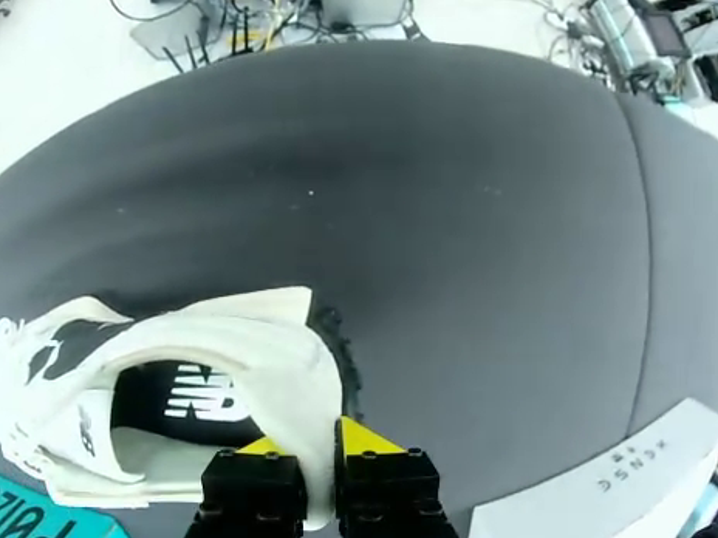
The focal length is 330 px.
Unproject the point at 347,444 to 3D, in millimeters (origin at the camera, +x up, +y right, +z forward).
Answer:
(-53, -3, 89)

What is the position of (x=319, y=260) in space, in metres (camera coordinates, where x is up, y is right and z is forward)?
(0.005, -0.024, 0.202)

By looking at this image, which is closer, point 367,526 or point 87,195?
point 367,526

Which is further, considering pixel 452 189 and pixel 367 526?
pixel 452 189

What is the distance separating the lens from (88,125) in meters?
0.18

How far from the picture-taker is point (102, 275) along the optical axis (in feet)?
0.62

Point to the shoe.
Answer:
(184, 382)

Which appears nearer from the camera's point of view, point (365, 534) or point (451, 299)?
point (365, 534)

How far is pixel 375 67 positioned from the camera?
19.6 centimetres

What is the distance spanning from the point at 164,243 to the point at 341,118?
14.4cm

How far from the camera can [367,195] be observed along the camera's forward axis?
20.2cm

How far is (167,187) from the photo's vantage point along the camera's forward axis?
18.9 cm

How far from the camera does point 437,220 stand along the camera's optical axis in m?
0.21

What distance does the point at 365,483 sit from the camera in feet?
0.23

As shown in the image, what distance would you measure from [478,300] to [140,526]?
0.40m

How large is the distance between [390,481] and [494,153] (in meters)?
0.21

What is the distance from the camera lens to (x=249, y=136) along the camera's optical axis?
0.19 metres

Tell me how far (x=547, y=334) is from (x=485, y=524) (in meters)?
0.19
